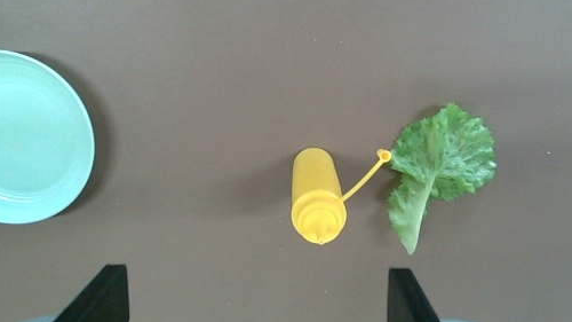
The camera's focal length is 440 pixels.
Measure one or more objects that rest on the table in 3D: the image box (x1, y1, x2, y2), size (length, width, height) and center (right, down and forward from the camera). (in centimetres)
- yellow squeeze bottle: [292, 148, 391, 244], [9.9, 4.2, 15.7], [5.4, 1.6, 44.3] cm
- green lettuce leaf: [389, 103, 496, 254], [15.1, 10.2, 4.0], [16.6, 1.0, 50.1] cm

